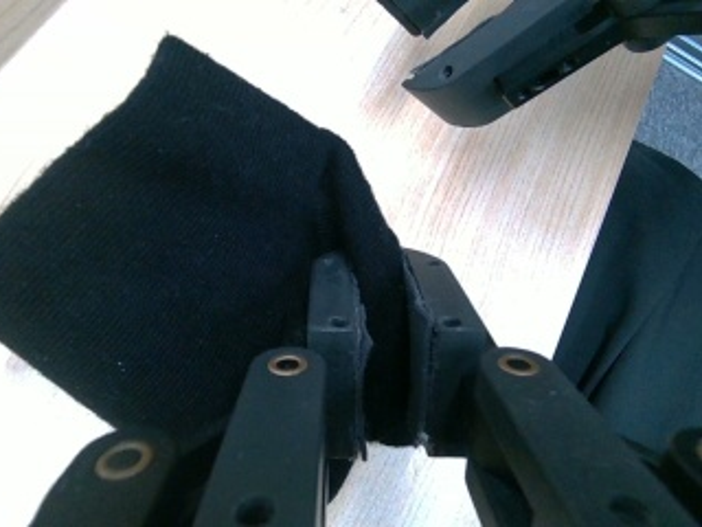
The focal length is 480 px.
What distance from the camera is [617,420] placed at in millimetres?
221

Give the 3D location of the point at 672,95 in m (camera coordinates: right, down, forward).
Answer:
(0.637, -0.334, 0.973)

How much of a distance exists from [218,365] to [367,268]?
3.0cm

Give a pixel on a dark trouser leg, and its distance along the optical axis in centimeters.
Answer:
[696,288], 23.3 centimeters

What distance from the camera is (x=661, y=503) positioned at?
49mm

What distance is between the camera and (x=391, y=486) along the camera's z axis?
0.127 metres

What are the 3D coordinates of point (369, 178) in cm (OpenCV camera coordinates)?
(0.5, -2.6, 14.7)

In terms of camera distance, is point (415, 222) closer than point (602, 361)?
Yes

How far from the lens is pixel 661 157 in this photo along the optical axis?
0.881ft

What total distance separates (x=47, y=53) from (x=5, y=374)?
0.091m

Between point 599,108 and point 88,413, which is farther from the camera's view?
point 599,108

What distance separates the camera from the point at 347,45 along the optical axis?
157mm

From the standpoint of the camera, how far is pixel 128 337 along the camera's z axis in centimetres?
7.2

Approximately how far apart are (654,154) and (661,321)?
0.320 ft

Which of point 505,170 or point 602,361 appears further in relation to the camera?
point 602,361

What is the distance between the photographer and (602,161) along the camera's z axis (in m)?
0.169

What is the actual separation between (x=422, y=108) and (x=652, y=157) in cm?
17.6

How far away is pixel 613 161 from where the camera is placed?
0.557ft
